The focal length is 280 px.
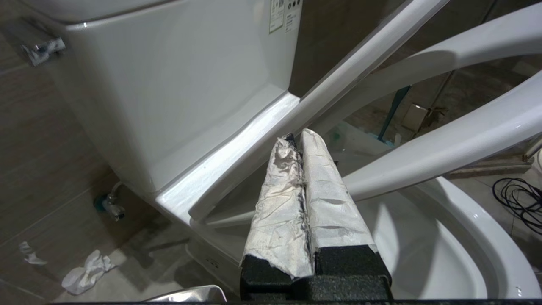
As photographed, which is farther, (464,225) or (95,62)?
(464,225)

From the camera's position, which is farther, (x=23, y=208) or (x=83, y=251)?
(x=83, y=251)

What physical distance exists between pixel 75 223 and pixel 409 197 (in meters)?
0.83

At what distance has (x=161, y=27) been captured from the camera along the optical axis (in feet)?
1.02

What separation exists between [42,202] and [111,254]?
12.39 inches

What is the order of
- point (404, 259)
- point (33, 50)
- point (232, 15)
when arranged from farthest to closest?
1. point (404, 259)
2. point (232, 15)
3. point (33, 50)

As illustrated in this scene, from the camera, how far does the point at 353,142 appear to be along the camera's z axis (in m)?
0.59

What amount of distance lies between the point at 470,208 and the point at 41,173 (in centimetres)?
86.0

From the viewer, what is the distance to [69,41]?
0.910ft

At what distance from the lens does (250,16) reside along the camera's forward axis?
42.5cm

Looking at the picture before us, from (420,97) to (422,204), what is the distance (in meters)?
0.36

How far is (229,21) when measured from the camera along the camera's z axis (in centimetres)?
39.4

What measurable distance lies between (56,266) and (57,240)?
0.10 m

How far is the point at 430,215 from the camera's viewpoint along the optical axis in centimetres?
55.9

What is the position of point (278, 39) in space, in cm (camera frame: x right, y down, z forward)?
(1.2, -21.3, 50.7)

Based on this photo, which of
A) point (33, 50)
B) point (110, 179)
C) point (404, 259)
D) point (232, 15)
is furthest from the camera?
point (110, 179)

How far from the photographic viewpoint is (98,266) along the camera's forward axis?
2.704ft

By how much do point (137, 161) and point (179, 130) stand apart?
0.07 metres

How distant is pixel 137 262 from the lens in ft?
2.81

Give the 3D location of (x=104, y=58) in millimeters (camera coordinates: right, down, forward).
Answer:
(-178, -104, 292)

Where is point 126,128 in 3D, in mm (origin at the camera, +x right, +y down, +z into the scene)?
(-188, -36, 357)

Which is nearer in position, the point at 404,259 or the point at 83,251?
the point at 404,259

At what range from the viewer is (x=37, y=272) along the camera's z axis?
0.72 m
